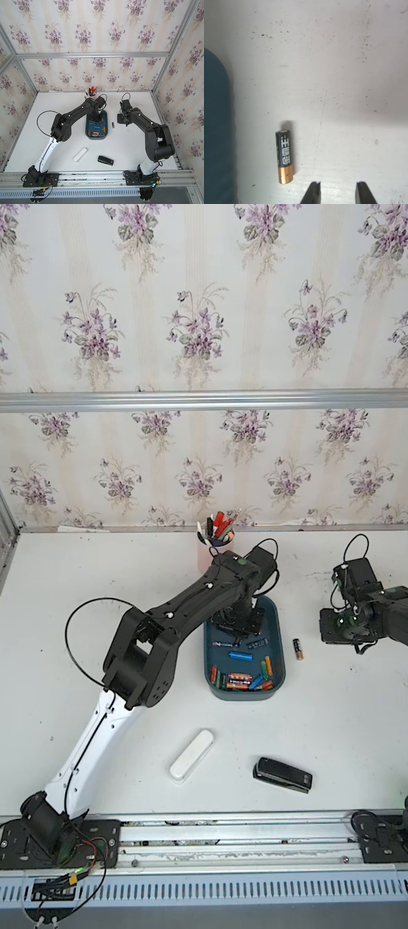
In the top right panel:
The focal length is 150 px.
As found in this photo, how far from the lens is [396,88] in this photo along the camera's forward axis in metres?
0.14

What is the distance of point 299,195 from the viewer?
168 mm

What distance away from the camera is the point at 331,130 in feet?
0.51

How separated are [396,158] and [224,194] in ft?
0.55

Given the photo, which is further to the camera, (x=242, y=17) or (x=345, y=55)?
(x=242, y=17)

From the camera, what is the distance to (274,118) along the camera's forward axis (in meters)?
0.17

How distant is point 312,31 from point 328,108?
0.239ft

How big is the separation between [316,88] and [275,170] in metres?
0.09

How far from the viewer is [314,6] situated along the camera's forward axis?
0.503 ft

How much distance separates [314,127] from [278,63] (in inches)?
2.82

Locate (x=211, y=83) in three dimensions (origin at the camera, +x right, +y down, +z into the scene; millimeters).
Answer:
(-76, -14, 145)

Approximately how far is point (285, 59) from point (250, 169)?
0.382 ft

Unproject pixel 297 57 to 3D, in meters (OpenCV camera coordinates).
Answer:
(-0.007, -0.041, 0.160)

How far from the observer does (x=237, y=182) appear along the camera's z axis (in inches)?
7.33

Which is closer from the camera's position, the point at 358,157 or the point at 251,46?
the point at 358,157

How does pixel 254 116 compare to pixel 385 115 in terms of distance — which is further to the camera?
pixel 254 116

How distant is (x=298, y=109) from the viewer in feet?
0.53

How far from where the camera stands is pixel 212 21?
7.23 inches

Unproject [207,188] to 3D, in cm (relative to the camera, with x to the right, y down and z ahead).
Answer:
(-7.7, 6.5, 14.0)

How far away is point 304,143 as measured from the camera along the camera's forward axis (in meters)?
0.16

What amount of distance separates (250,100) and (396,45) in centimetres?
15.7
